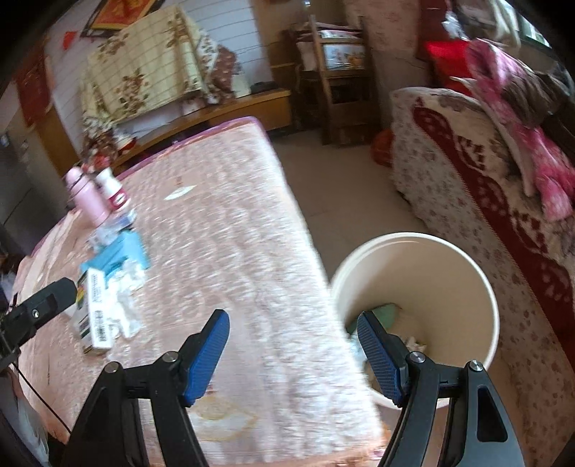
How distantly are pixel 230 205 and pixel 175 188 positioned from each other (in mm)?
183

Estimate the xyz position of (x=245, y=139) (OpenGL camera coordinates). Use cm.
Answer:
(-11.3, 28.4, -49.0)

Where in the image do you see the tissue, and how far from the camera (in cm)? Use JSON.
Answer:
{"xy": [125, 305], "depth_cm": 20.6}

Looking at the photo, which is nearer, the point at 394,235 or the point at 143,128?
the point at 394,235

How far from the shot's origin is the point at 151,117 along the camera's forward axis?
1196 millimetres

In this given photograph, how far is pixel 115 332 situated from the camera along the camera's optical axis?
18.9 cm

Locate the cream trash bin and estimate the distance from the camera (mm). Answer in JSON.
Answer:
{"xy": [478, 287], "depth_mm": 251}

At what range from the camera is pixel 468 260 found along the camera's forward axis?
0.873ft

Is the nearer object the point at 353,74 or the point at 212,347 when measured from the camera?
the point at 212,347

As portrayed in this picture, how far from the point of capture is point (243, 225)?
10.88 inches

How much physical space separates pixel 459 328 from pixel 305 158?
1.22m

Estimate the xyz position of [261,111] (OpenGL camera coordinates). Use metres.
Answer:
(-0.193, 0.911, -1.202)

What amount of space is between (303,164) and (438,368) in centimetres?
129.5

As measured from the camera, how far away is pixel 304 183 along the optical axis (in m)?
1.10

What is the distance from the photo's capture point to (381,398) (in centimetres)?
19.2

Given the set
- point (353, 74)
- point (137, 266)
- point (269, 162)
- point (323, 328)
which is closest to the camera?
point (323, 328)

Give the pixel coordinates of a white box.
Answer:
[95,312]

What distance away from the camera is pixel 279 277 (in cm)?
21.7

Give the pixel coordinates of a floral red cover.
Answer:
[485, 180]

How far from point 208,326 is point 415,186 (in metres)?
0.86

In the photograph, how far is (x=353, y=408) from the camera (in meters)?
0.13
